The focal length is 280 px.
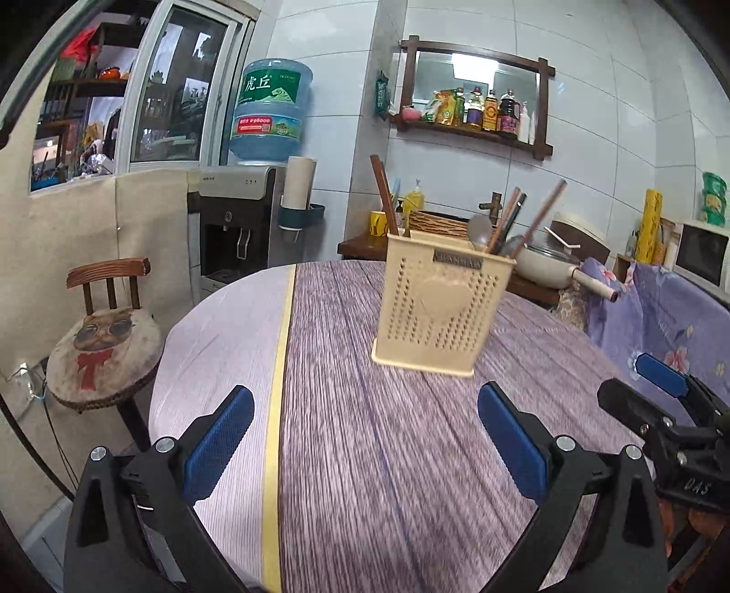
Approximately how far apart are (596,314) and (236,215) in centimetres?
121.6

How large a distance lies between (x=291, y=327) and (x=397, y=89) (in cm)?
131.2

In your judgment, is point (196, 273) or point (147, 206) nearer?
point (147, 206)

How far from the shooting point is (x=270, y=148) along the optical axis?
2.573 ft

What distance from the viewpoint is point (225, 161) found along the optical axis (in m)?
0.917

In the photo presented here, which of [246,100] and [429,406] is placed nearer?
[429,406]

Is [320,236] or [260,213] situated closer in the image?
[260,213]

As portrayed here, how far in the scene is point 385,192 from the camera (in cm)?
26.0

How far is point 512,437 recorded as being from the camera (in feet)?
0.254

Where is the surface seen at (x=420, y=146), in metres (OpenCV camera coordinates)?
(0.262, -0.760, 1.162)

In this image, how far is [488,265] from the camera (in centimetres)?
27.0

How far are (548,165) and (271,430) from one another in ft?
4.721

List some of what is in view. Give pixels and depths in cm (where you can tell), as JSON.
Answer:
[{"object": "water dispenser", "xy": [246, 219]}, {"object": "wooden chair", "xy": [104, 338]}, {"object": "round table", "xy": [355, 456], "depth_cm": 20.8}, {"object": "cream perforated utensil holder", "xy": [440, 310], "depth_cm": 29.8}]

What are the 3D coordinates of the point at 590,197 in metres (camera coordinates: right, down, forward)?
(1.093, -0.529, 0.955)

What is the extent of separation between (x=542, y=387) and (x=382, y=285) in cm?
38.3

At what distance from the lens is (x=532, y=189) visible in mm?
1058

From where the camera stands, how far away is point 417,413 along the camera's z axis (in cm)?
26.4

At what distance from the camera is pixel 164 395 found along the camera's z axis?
219 mm
